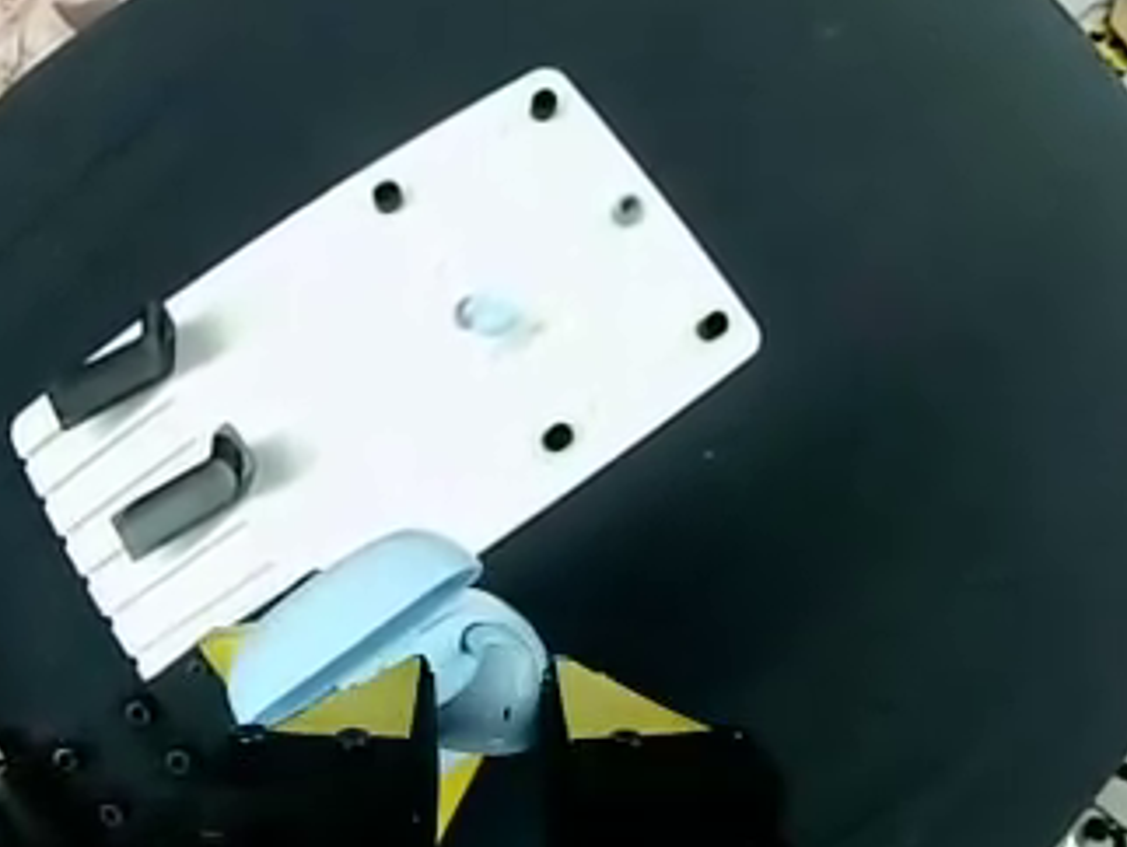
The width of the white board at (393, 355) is 15.7 centimeters.
